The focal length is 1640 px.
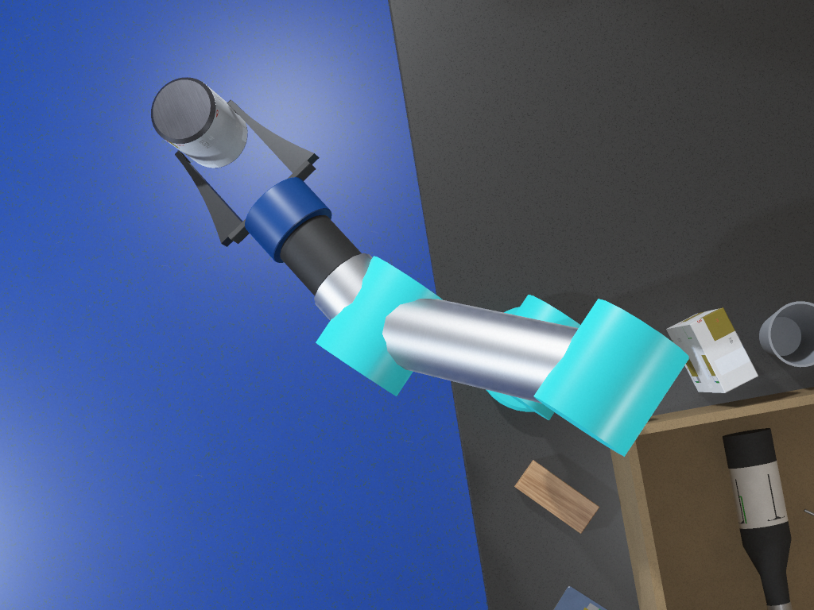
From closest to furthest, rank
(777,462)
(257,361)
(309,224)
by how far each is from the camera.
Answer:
(309,224) → (777,462) → (257,361)

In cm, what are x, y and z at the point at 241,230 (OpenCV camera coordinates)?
(-17.8, -8.0, 175.9)

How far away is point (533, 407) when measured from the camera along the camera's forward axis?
1864mm

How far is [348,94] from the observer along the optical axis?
118.92 inches

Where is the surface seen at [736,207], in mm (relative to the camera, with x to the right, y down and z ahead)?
(419, -124, 2080)

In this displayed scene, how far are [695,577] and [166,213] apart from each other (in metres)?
1.348

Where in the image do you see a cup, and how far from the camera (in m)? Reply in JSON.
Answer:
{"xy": [790, 334], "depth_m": 2.069}

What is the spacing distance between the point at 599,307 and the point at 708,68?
0.686 meters

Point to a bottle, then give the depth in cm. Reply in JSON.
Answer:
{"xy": [761, 510], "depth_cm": 200.0}

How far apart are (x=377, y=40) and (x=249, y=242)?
0.444 metres

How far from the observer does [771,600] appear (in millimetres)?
2014

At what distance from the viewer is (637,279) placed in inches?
81.71

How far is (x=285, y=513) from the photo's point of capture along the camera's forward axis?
9.795 feet

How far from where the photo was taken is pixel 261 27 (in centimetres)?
302.6

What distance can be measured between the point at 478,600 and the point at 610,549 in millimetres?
956

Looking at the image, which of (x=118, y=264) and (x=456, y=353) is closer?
(x=456, y=353)

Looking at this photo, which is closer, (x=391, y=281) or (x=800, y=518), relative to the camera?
(x=391, y=281)

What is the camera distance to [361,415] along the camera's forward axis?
299.4cm

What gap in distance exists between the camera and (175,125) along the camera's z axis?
1.750m
